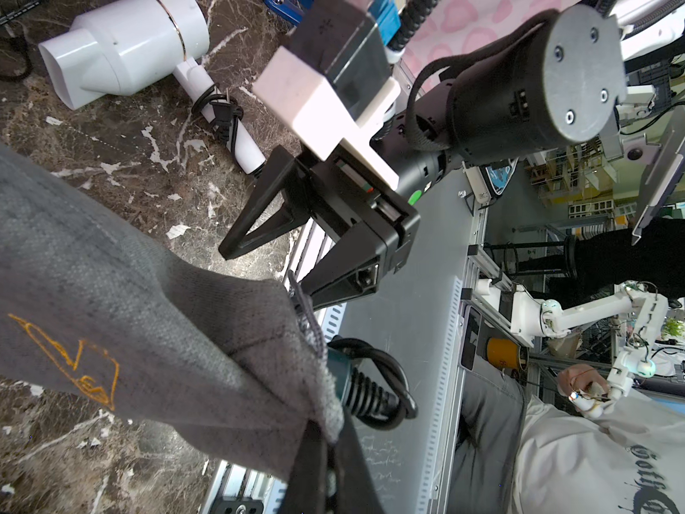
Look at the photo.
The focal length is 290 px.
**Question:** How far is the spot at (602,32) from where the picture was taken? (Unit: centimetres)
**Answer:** It's about 14.6 centimetres away.

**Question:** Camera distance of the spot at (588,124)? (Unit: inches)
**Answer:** Close to 5.9 inches.

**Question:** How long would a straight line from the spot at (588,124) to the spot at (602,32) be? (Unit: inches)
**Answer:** Around 1.6 inches.

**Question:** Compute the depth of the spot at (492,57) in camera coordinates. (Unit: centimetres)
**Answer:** I'd say 16.1 centimetres.

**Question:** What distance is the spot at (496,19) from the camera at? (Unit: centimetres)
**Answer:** The depth is 56.9 centimetres.

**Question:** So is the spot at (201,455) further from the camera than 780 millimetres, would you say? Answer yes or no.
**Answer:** No

